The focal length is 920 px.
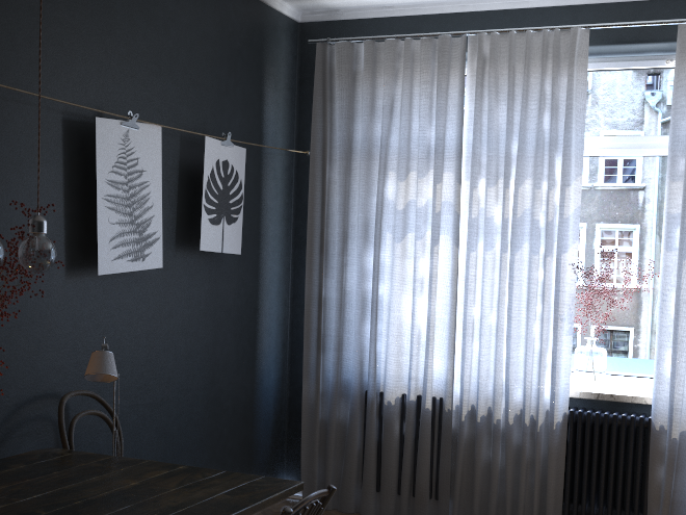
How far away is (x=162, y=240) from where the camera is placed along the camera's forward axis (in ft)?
14.9

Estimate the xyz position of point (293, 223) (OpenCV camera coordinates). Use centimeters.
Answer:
(-31, -21, 579)

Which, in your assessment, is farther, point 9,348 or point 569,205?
point 569,205

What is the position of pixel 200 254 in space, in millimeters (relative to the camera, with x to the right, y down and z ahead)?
(-742, -13, 4846)

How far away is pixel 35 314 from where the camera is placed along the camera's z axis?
3760mm

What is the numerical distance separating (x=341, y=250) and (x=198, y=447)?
1422 mm

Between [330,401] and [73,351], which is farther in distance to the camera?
[330,401]

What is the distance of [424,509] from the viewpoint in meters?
5.21

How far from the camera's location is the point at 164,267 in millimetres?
4562

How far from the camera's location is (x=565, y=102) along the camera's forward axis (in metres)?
4.91

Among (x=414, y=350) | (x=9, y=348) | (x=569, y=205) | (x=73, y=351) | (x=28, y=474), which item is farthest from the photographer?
(x=414, y=350)

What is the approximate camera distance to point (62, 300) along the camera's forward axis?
3.90 m

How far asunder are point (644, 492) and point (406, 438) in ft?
4.43

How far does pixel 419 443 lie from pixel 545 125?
6.24ft

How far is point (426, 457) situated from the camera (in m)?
5.19

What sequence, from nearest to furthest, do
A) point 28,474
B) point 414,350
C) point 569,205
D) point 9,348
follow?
point 28,474 < point 9,348 < point 569,205 < point 414,350

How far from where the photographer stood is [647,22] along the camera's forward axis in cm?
477

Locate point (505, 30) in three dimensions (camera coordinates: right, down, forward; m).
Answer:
(0.88, -1.23, 5.07)

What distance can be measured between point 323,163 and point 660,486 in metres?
2.62

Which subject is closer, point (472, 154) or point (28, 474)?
point (28, 474)

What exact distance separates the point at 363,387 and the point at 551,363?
44.7 inches

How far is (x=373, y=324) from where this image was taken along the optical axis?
17.6ft

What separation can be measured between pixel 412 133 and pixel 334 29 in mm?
881
